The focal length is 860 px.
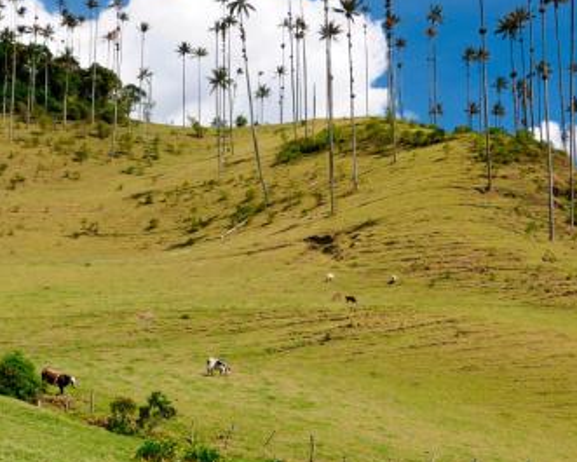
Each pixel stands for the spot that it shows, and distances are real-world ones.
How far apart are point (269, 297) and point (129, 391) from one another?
22.2 m

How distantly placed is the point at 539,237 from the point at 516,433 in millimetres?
33180

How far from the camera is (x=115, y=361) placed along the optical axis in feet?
181

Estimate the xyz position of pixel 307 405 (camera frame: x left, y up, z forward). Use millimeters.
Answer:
(-1087, -9783, 47913)

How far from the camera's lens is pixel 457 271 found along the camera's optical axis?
71386 millimetres

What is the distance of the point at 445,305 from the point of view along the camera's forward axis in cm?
6484

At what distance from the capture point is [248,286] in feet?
235

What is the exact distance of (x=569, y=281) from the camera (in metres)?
68.0

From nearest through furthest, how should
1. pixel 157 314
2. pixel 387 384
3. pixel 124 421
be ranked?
pixel 124 421, pixel 387 384, pixel 157 314

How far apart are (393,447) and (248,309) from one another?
25.3 metres

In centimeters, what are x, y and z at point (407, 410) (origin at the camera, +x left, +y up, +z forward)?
(-683, -1034, 4895)

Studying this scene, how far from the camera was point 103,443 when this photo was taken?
120 ft

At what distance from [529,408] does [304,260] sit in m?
31.4

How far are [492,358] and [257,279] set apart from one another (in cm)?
2440

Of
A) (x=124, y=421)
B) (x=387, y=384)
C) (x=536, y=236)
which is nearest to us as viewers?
(x=124, y=421)

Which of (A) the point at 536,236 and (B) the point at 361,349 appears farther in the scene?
(A) the point at 536,236

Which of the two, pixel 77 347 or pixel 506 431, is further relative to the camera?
pixel 77 347

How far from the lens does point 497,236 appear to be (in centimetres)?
7621

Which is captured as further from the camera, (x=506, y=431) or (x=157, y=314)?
(x=157, y=314)

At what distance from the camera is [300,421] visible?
4480 centimetres

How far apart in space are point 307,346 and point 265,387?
9.03 meters

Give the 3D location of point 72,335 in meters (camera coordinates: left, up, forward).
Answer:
(15.30, -7.44, 61.38)

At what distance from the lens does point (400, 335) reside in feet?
197
